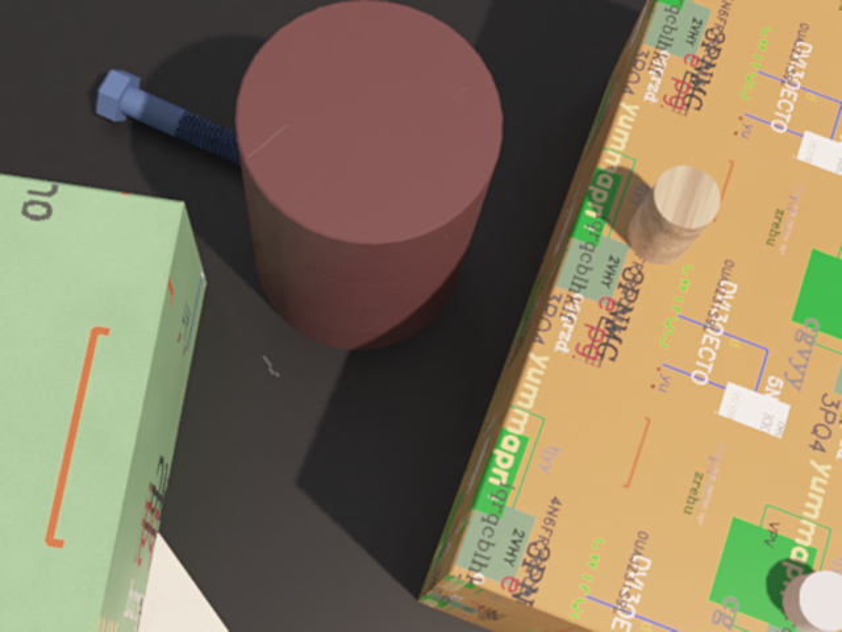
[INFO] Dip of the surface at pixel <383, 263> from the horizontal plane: 90°
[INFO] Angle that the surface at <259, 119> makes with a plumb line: 90°
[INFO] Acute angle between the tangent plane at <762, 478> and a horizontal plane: 0°
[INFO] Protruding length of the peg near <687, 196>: 2 centimetres
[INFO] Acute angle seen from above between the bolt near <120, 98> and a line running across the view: 24°
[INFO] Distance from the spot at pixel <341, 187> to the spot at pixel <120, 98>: 11 centimetres
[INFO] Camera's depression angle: 73°
